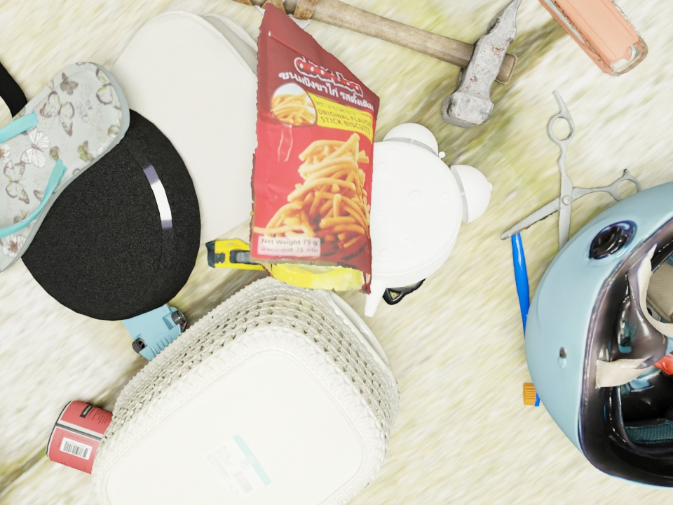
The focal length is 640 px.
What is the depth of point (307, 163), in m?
0.478
